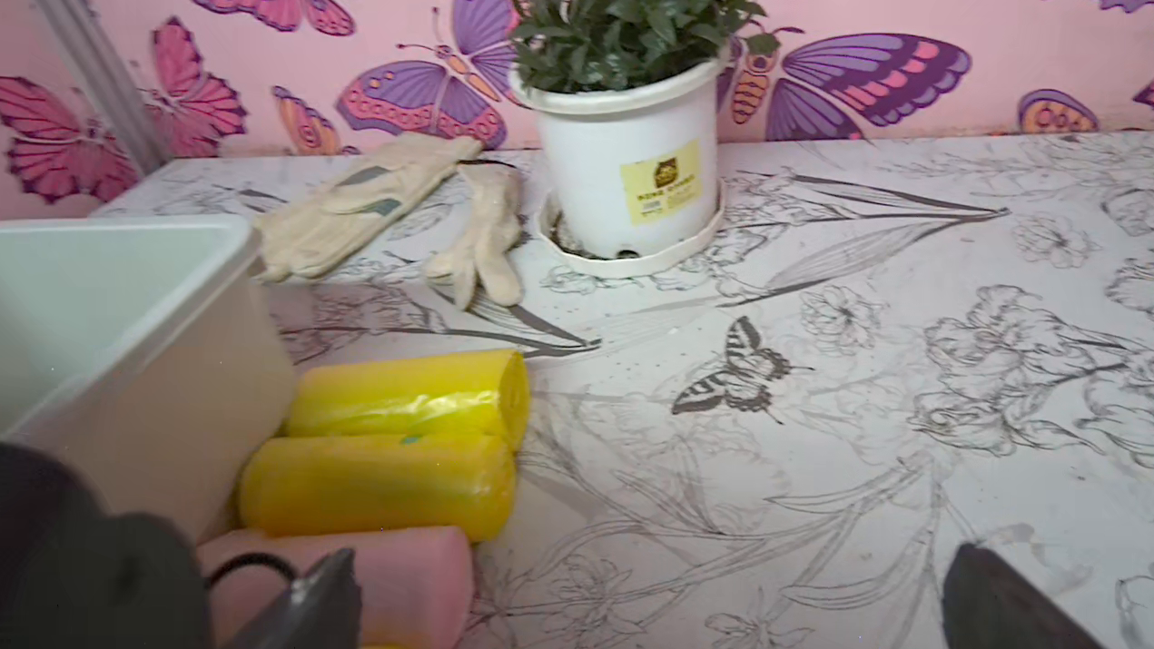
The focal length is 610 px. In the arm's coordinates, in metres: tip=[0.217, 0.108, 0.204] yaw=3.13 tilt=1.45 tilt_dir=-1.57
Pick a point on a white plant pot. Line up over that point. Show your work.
White plant pot: at (628, 168)
Going straight down, the gripper lands: below the picture
Gap right in the picture ≈ -0.035 m
Gap up in the picture ≈ 0.343 m
Picture right, in the arm's axes = (cos(yaw), sin(yaw)) = (cos(3.13), sin(3.13)) = (-1.000, 0.012)
Picture up, in the arm's axes = (-sin(yaw), cos(yaw)) = (-0.012, -1.000)
Move = gap right × picture right + gap up × picture up = -0.035 × (-1.000, 0.012) + 0.343 × (-0.012, -1.000) = (0.031, -0.343) m
Goal = tip + move = (0.217, 0.108) + (0.031, -0.343) = (0.248, -0.235) m
Distance to move = √(0.031² + (-0.343)²) = 0.344 m
Already lined up (within 0.02 m)? 0.344 ≥ 0.02, so no
